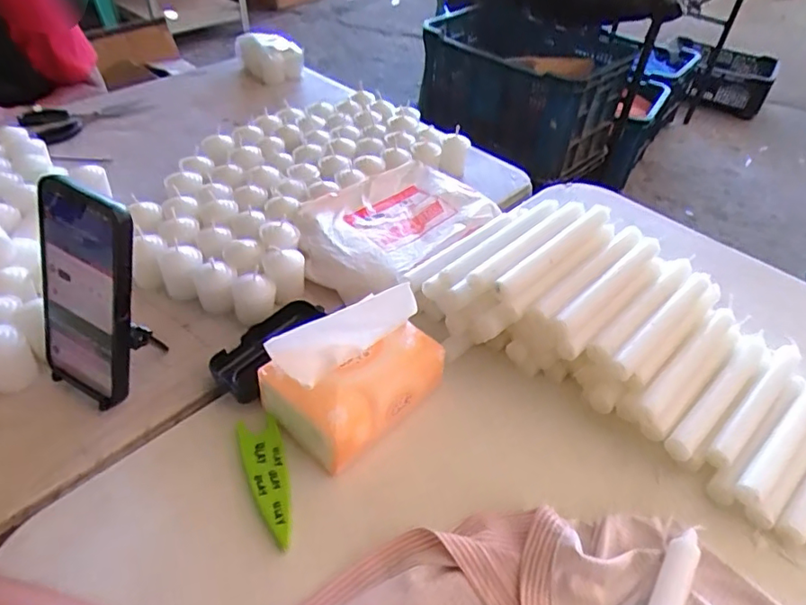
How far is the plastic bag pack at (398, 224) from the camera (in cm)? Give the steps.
Edge pixels: (307, 278), (497, 205)
Physical span parallel to the image plane ≈ 21.5 cm
Apparent span = sqrt((497 - 307)^2 + (278 - 205)^2) = 204 px
Focal length ≈ 570 px
Depth = focal length * physical span / apparent span = 570 * 21.5 / 204 = 60.1 cm
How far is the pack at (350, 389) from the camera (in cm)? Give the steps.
Edge pixels: (267, 410), (411, 290)
Physical span parallel to the image plane ≈ 14.7 cm
Apparent span = sqrt((411 - 267)^2 + (410 - 290)^2) = 187 px
Depth = focal length * physical span / apparent span = 570 * 14.7 / 187 = 44.8 cm
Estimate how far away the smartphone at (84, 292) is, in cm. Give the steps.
Edge pixels: (85, 189), (84, 393)
Physical span parallel to the image plane ≈ 14.8 cm
Apparent span = sqrt((85 - 84)^2 + (393 - 189)^2) = 204 px
Depth = focal length * physical span / apparent span = 570 * 14.8 / 204 = 41.4 cm
